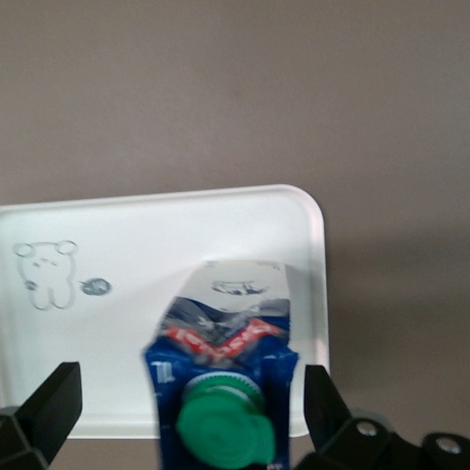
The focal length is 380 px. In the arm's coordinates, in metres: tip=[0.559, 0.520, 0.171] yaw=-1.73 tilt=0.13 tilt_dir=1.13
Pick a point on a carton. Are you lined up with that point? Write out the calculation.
Carton: at (224, 377)
Spot straight below the gripper: (196, 374)
Gap right in the image ≈ 0.014 m
Gap up in the image ≈ 0.009 m
Image right, in the arm's axes = (cos(yaw), sin(yaw)) = (cos(-1.73), sin(-1.73)) = (-0.159, -0.987)
Image up, in the arm's axes = (-sin(yaw), cos(yaw)) = (0.987, -0.159)
Move = gap right × image right + gap up × image up = 0.014 × (-0.159, -0.987) + 0.009 × (0.987, -0.159) = (0.007, -0.015) m
Goal = tip + move = (0.559, 0.520) + (0.007, -0.015) = (0.566, 0.505) m
Distance to move = √(0.007² + (-0.015)²) = 0.017 m
Lined up (within 0.02 m)? 0.017 < 0.02, so yes
